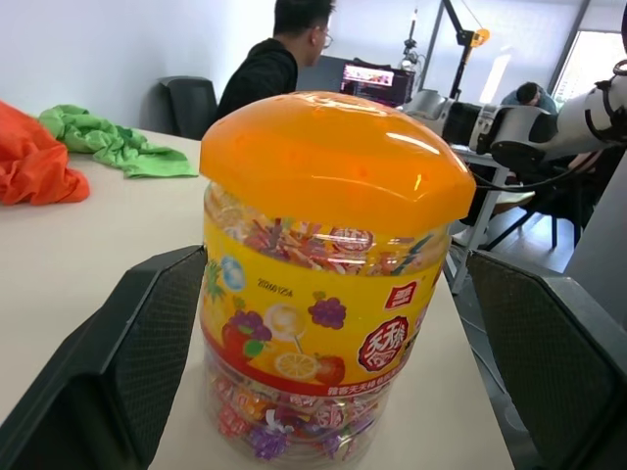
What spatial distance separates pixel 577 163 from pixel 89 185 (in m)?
0.674

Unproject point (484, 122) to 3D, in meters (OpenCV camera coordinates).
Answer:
(0.215, -0.138, 0.471)

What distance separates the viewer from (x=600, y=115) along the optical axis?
375 millimetres

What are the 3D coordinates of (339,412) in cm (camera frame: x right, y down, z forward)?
(1.6, 9.7, 20.9)

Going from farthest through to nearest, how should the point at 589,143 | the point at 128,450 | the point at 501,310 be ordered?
the point at 589,143, the point at 501,310, the point at 128,450

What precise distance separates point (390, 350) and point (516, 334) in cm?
11.6

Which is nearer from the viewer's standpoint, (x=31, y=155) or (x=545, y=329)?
(x=545, y=329)

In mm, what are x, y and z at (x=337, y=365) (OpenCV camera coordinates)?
(13, 62, 183)

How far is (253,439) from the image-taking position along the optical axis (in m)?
0.230

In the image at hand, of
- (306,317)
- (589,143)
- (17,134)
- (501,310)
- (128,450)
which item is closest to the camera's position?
(128,450)

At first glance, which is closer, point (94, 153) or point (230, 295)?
point (230, 295)

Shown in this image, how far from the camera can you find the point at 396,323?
0.590ft

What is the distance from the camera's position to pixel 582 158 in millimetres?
449

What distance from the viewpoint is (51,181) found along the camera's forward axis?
1.670 ft

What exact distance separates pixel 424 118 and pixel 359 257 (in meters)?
0.398

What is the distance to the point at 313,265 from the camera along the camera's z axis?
6.14 inches

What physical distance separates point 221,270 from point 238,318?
0.025 m

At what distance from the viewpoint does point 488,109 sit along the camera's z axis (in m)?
0.471

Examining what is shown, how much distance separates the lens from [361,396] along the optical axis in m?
0.203

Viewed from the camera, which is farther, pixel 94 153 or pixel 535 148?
pixel 94 153

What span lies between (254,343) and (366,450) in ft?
0.451

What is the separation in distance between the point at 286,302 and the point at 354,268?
0.112ft

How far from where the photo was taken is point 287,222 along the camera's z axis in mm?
149
